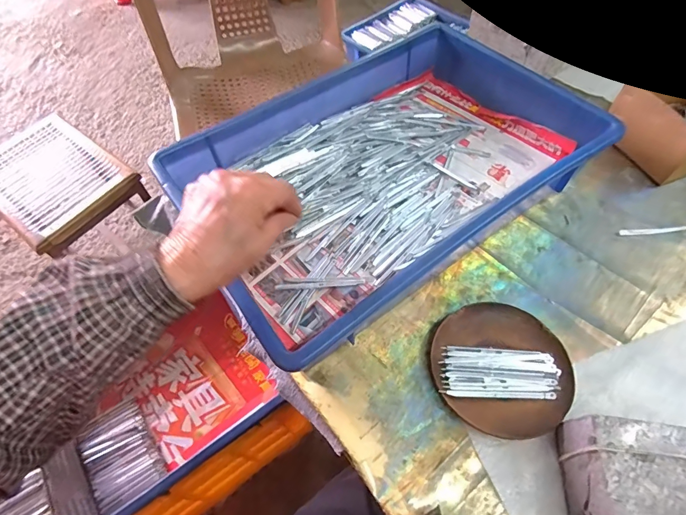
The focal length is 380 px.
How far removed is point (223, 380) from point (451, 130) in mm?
509

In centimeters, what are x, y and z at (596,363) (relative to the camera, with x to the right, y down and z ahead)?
(22.7, 9.5, 34.3)

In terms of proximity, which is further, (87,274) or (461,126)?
(461,126)

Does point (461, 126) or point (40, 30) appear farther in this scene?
point (40, 30)

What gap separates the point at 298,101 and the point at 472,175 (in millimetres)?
230

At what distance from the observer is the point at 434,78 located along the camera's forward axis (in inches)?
22.07

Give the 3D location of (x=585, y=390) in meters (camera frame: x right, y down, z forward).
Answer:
(0.210, 0.116, 0.332)

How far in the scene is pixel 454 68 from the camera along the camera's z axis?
523mm

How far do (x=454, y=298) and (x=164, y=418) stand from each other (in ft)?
1.596

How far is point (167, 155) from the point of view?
410 mm

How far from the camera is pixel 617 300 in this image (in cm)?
38.0

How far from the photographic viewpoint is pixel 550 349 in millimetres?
340

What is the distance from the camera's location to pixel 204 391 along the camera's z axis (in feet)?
2.001

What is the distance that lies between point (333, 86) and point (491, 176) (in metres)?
0.224

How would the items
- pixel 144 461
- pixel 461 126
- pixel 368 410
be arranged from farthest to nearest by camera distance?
1. pixel 144 461
2. pixel 461 126
3. pixel 368 410

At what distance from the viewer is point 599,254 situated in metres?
0.407

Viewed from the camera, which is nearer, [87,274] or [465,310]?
[87,274]

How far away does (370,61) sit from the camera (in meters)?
0.489

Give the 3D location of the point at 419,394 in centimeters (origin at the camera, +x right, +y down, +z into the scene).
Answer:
(6.7, 12.1, 33.8)

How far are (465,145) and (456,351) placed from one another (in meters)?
0.275

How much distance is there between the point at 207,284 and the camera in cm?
26.4

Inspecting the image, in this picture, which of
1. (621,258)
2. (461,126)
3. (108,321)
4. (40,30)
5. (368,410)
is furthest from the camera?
(40,30)

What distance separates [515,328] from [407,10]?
40.45 inches
